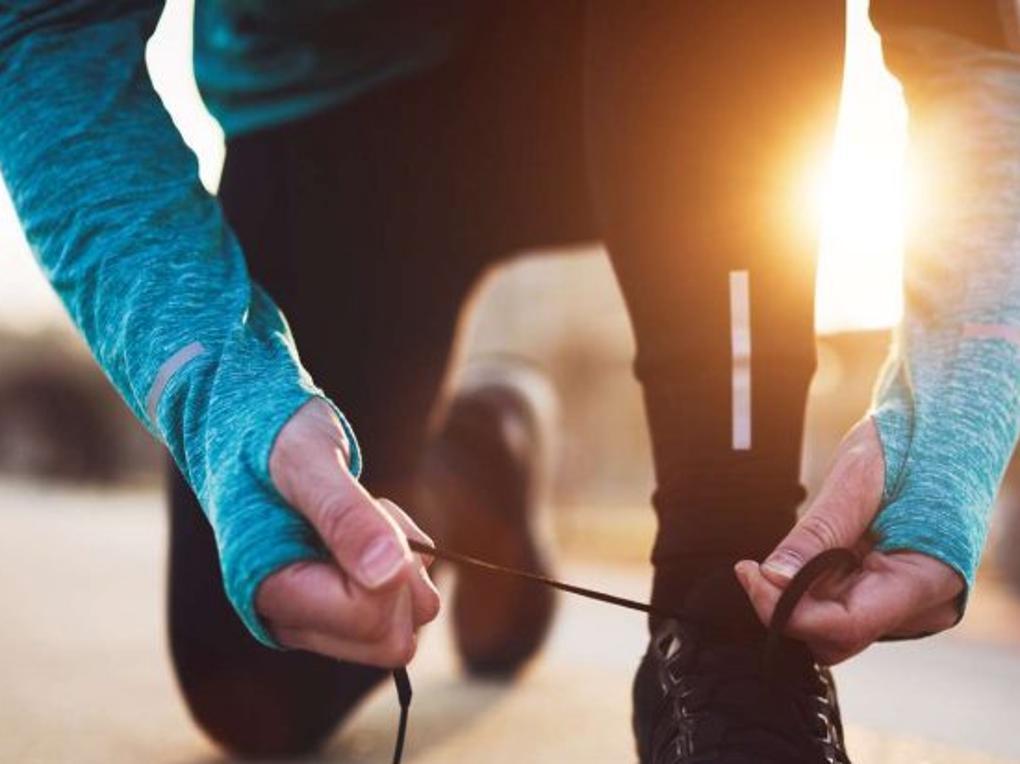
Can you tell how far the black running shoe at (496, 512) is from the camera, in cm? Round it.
103 centimeters
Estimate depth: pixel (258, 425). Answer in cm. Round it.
44 centimeters
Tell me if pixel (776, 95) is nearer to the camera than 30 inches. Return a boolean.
true
